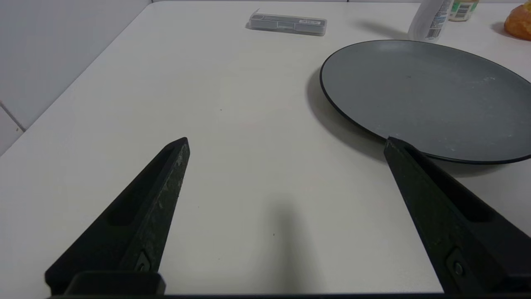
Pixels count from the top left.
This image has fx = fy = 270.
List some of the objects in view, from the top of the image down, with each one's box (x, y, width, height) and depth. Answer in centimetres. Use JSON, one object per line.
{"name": "white bottle", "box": [408, 0, 45, 43], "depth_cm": 37.3}
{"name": "clear plastic case", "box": [248, 10, 79, 26], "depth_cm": 43.2}
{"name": "dark gray plate", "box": [320, 40, 211, 124], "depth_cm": 28.9}

